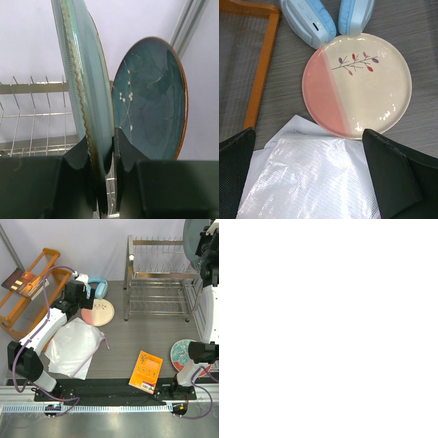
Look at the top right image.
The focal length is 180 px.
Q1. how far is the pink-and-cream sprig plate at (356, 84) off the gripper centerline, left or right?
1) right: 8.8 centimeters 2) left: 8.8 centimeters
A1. 1

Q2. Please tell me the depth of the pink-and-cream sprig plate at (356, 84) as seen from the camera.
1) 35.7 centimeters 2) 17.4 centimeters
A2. 1

